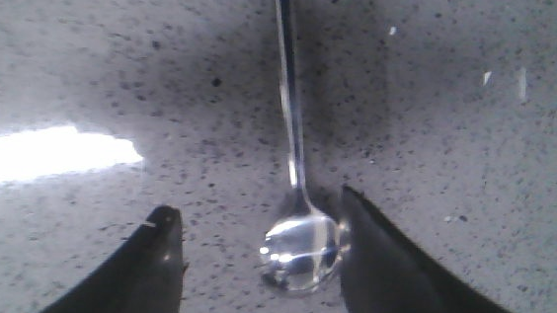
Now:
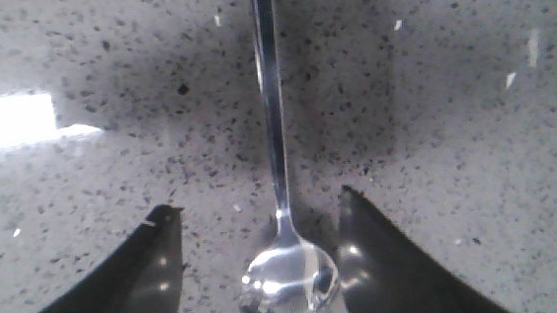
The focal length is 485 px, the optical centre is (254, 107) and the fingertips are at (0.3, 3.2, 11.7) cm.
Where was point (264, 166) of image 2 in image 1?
[281, 149]
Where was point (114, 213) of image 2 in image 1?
[155, 187]
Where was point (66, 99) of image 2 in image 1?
[121, 89]
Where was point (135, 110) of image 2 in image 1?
[177, 99]
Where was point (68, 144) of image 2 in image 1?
[121, 128]
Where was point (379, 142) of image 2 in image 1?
[378, 129]
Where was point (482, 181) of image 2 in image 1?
[466, 165]
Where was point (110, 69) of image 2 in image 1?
[158, 65]
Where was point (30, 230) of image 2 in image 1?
[84, 201]
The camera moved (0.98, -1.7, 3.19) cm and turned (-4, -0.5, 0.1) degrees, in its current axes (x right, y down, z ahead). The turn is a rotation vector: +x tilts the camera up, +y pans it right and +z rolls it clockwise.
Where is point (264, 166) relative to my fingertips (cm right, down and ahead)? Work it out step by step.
Match in image 1: (281, 149)
Lens distortion: small
Without the rotation = (281, 149) rotated by (4, 0.5, -0.1) degrees = (285, 115)
Disparity in y = 115 - 166 = -51 px
Pixels from centre = 115 - 107 = 8 px
Depth = (focal length × move down - pixels from centre × move ahead) / disparity = (485 × (-1.7) - 8 × 3.19) / (-51) = (-824.5 - 25.52) / (-51) = -850.02 / (-51) = 16.7 cm
Right of the camera = (x - centre x) × depth / focal length = (264 - 254) × 16.7 / 485 = 0.3 cm
Down from the camera = (y - centre y) × depth / focal length = (166 - 107) × 16.7 / 485 = 2.0 cm
From the fingertips = (right, down, depth) - fingertips = (0.3, 2.0, 16.7) - (0.3, 3.2, 11.7) = (0.0, -1.2, 5.0) cm
Between the fingers? no
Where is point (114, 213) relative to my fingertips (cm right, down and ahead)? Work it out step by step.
Match in image 1: (155, 187)
Lens distortion: small
Without the rotation = (155, 187) rotated by (4, 0.5, -0.1) degrees = (160, 153)
Disparity in y = 153 - 213 = -60 px
Pixels from centre = 153 - 107 = 46 px
Depth = (focal length × move down - pixels from centre × move ahead) / disparity = (485 × (-1.7) - 46 × 3.19) / (-60) = (-824.5 - 146.74) / (-60) = -971.24 / (-60) = 16.2 cm
Right of the camera = (x - centre x) × depth / focal length = (114 - 254) × 16.2 / 485 = -4.7 cm
Down from the camera = (y - centre y) × depth / focal length = (213 - 107) × 16.2 / 485 = 3.5 cm
From the fingertips = (right, down, depth) - fingertips = (-4.7, 3.5, 16.2) - (0.3, 3.2, 11.7) = (-5.0, 0.3, 4.5) cm
Between the fingers? no
